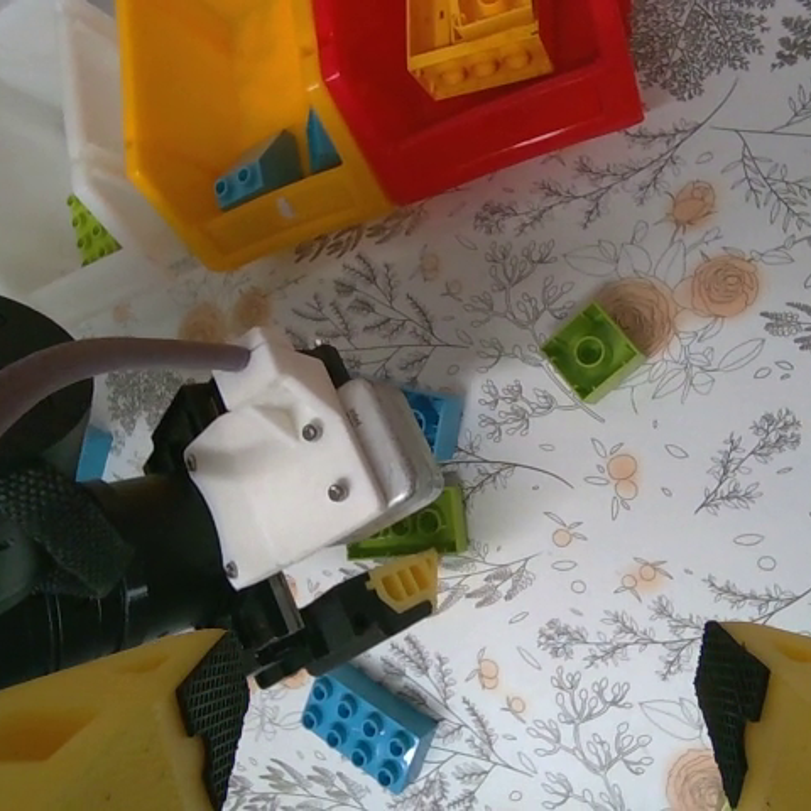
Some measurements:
how far up or down should you move the gripper, in its own frame, to line up on the yellow-orange bin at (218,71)? Answer in centimeters. up: 8.7 cm
Tell me the distance between the camera and the green brick at (590,353). Answer in centimeters. roughly 28.3 cm
Tell me whether the blue brick at (377,730) is above or below the gripper axis in the wrist view, and how far. Answer in centimeters. down: 19.8 cm
The green brick at (590,353) right of the gripper? yes
Left or right: which way must the jaws travel to line up with the yellow-orange bin? left
